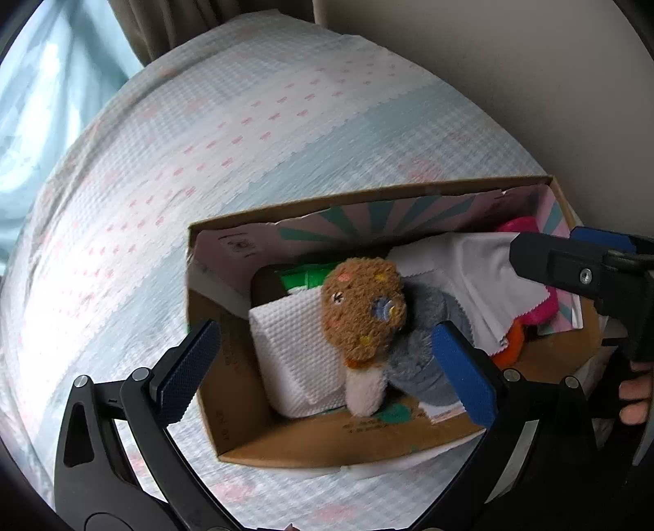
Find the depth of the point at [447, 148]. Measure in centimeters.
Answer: 28.5
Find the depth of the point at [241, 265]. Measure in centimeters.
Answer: 22.0
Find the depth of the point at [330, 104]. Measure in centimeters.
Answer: 31.6
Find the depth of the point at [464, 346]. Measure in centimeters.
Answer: 8.5
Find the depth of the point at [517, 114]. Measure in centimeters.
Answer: 34.8
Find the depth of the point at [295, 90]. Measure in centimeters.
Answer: 33.1
